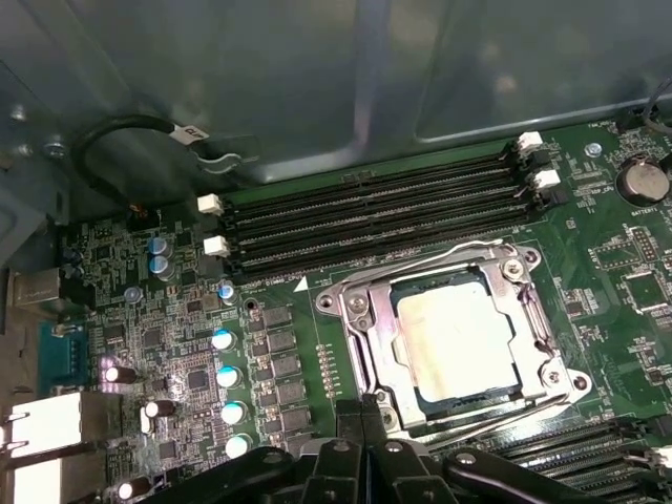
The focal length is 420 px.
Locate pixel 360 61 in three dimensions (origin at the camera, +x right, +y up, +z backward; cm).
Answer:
(0.9, 6.8, -14.5)

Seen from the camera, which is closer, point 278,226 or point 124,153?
point 124,153

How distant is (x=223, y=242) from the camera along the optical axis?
172 millimetres

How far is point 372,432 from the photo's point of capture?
12.8 centimetres

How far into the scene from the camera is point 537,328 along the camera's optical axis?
0.171 metres

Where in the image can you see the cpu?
[459,334]

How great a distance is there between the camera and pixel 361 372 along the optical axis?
0.168m

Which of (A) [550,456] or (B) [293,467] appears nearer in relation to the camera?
(B) [293,467]

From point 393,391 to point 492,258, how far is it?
0.072m

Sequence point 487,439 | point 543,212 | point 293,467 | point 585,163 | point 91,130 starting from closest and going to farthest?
point 293,467
point 91,130
point 487,439
point 543,212
point 585,163

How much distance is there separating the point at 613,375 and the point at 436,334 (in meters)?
0.077

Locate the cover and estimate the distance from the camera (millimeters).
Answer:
(391, 362), 166 millimeters

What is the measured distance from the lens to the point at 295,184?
0.199 meters

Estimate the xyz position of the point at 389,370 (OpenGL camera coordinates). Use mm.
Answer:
(22, -45, -166)

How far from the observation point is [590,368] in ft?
0.563

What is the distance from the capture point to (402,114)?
17.8 cm

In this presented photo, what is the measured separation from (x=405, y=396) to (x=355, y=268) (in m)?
0.058

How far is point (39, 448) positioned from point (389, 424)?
120 mm

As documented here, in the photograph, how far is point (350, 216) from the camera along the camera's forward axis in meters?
0.192
